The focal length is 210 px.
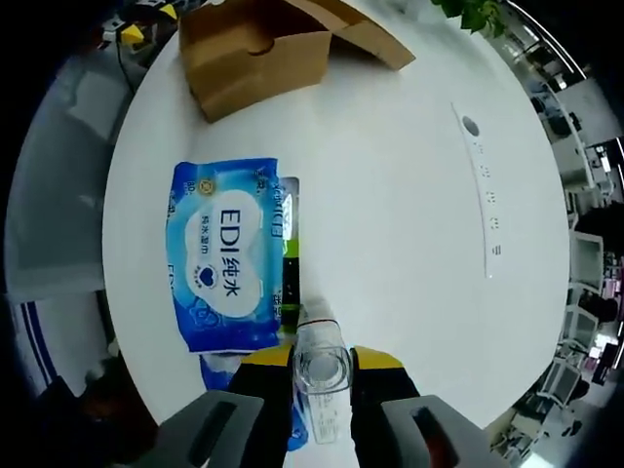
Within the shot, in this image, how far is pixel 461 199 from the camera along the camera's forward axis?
0.750 ft

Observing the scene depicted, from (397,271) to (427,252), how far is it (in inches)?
1.84

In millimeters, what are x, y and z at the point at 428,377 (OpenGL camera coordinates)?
(151, -179, -223)

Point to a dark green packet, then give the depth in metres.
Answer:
(290, 255), 0.200 metres

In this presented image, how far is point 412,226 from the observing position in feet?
0.716

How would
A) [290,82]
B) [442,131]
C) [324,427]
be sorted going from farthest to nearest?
[442,131] > [290,82] > [324,427]

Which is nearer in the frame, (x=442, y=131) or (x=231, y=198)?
(x=231, y=198)

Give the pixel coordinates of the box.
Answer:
[255, 47]

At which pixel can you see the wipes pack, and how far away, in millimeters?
(222, 268), 160 millimeters

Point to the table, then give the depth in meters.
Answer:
[390,195], 0.215 meters

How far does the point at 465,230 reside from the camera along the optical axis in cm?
22.9

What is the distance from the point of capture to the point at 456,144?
23.0 centimetres

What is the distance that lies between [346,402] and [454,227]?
9.31 inches

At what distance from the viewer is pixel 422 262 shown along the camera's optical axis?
0.220m

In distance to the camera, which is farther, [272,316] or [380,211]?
[380,211]

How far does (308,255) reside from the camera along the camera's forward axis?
8.06 inches

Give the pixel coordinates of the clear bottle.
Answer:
(321,375)

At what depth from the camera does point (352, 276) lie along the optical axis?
0.687 feet

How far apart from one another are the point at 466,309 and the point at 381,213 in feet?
0.609

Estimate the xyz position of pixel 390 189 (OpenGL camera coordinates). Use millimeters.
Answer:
(77, 69, -215)

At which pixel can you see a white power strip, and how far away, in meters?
[482,190], 0.235 meters

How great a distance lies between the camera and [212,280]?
0.521 feet
